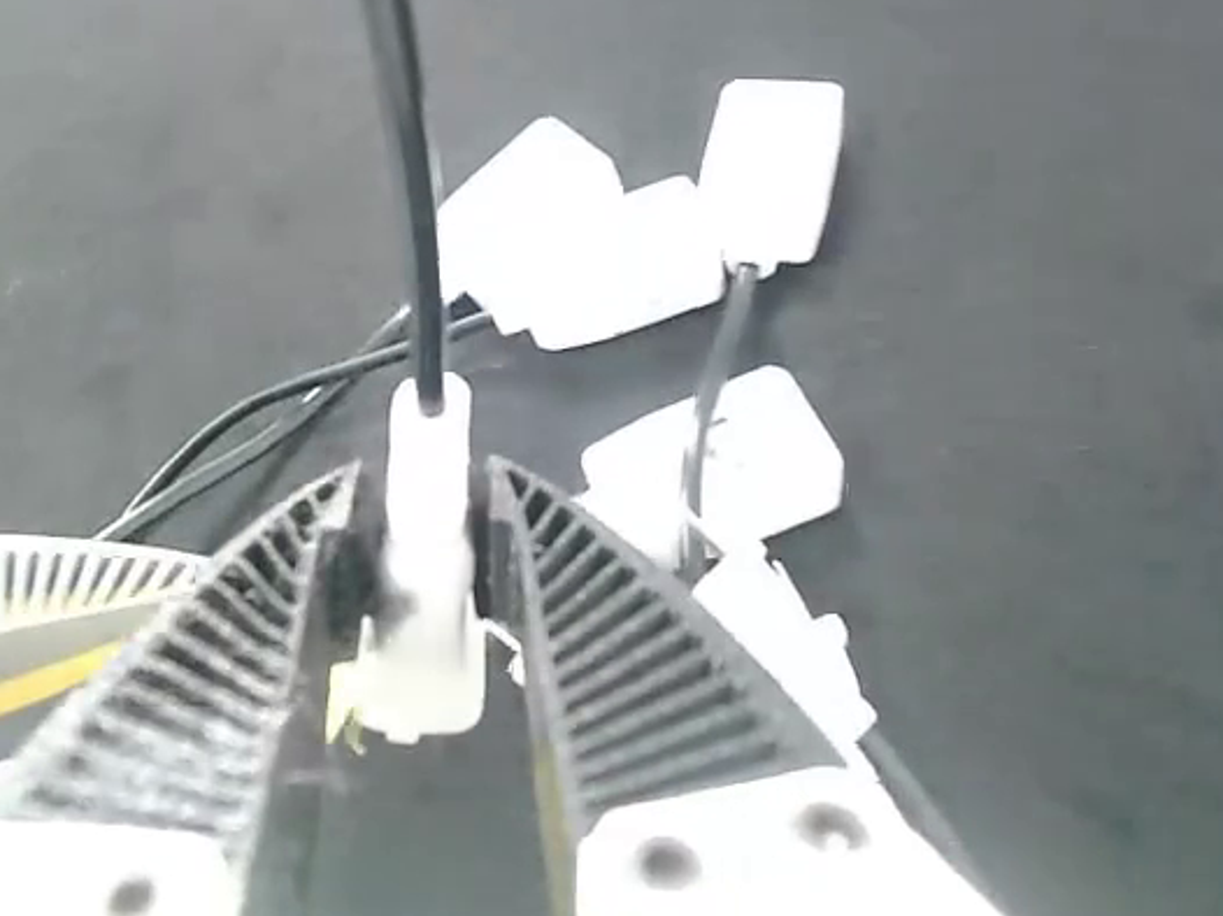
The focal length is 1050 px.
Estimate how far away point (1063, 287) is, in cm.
25.0
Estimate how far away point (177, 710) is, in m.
0.09
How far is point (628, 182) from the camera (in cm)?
30.7
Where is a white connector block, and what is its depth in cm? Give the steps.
Position in the image: (422, 661)
Endpoints: (422, 414), (422, 735)
Span in the image = 735 - 414 = 321 px
Real span: about 4.0 cm
Distance from the camera = focal length * real span / span in the image = 1050 * 4.0 / 321 = 13.1 cm
